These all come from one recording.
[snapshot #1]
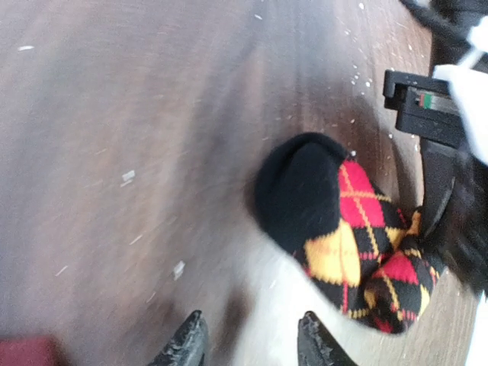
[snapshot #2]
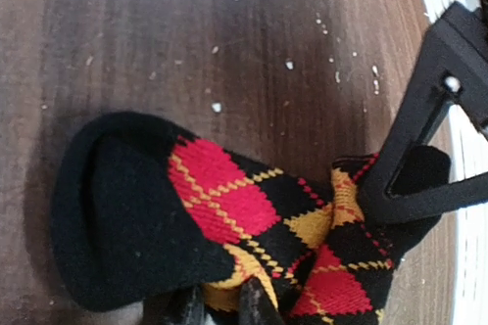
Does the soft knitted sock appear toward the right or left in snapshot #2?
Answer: left
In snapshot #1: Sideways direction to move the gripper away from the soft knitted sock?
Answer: left
